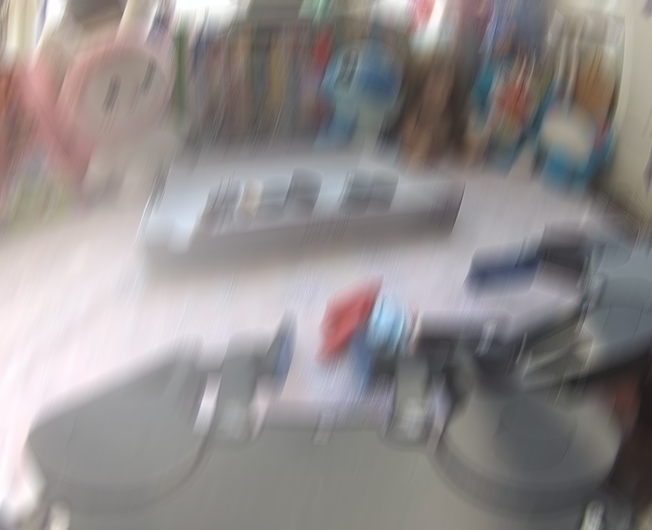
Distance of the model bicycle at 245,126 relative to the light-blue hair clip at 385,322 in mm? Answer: Approx. 462 mm
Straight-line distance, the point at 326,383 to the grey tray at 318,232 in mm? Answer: Approx. 129 mm
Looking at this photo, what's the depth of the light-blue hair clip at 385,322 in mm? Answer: Approx. 171 mm
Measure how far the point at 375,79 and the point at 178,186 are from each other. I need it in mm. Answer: Approx. 333 mm
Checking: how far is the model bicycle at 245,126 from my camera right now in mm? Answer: Approx. 501 mm
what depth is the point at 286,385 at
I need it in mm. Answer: Approx. 150 mm
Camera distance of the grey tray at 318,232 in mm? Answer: Approx. 248 mm
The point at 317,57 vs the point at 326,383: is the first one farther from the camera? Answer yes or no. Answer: Yes
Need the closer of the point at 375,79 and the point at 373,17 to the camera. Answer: The point at 375,79
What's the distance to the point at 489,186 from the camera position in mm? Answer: Approx. 427 mm
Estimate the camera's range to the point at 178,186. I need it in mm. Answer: Approx. 364 mm
